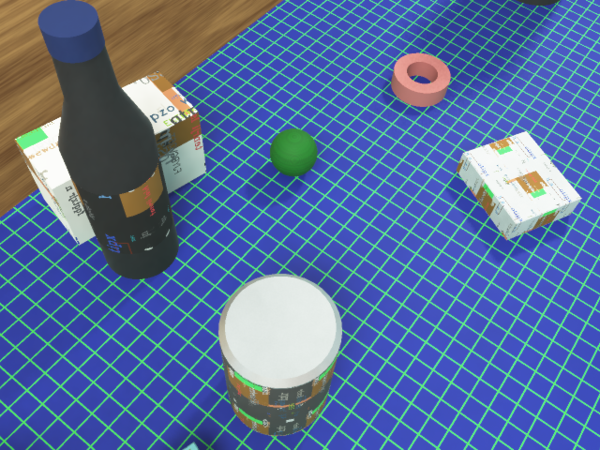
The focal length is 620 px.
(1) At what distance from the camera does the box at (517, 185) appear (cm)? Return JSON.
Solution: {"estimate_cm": 54.3}
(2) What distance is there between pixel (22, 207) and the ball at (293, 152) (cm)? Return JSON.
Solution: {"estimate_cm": 23.6}
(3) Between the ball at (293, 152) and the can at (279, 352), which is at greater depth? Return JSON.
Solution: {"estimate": "ball"}
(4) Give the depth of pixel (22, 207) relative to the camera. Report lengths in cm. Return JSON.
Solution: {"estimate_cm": 54.0}
